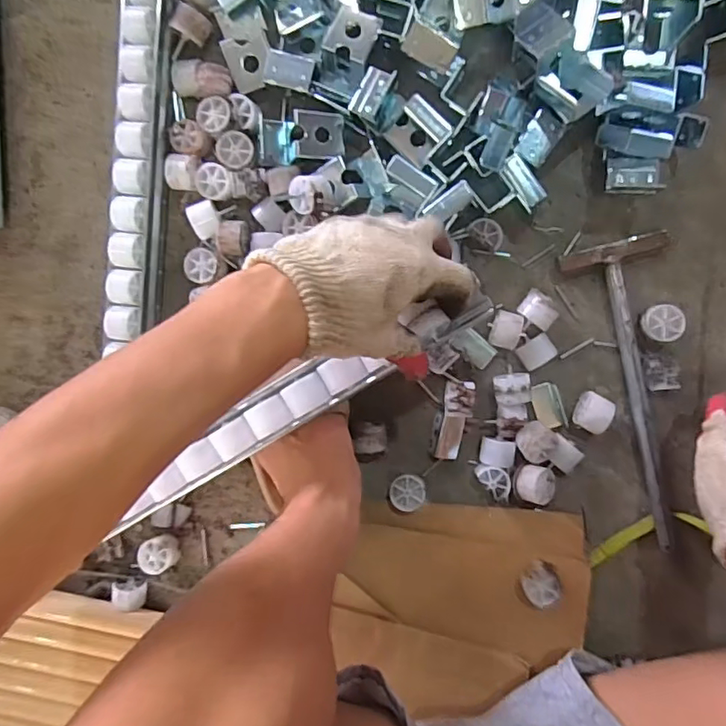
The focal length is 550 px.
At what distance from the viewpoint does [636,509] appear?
53.0 cm

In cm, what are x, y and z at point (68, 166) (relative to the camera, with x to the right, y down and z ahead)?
(-30.1, -20.4, 57.3)

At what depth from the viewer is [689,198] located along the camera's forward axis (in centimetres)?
50.1

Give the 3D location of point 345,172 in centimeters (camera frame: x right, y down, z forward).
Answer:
(-1.6, -18.7, 53.0)

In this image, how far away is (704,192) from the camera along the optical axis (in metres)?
0.499

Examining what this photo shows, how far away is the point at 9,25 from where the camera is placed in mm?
567

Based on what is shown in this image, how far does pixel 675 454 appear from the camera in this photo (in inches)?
20.28

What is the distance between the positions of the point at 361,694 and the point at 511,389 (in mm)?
280

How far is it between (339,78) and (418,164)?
12.1 cm

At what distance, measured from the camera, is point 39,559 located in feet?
0.822

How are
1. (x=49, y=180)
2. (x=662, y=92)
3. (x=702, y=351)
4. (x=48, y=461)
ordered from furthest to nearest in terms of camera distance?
(x=49, y=180) > (x=702, y=351) > (x=662, y=92) > (x=48, y=461)

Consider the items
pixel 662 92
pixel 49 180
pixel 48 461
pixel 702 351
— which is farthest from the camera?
pixel 49 180

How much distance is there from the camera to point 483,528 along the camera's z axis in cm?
55.1

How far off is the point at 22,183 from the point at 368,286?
0.477m

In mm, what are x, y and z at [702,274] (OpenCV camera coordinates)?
(326, -85, 502)

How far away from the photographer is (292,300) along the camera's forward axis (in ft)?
0.973

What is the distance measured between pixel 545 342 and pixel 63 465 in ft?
1.338

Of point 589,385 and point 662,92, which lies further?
point 589,385

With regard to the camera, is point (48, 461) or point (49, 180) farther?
point (49, 180)

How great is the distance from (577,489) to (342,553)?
24.6 centimetres

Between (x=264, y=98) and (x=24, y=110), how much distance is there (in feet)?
0.828

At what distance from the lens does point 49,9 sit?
563mm

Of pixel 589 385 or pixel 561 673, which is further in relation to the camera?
pixel 589 385
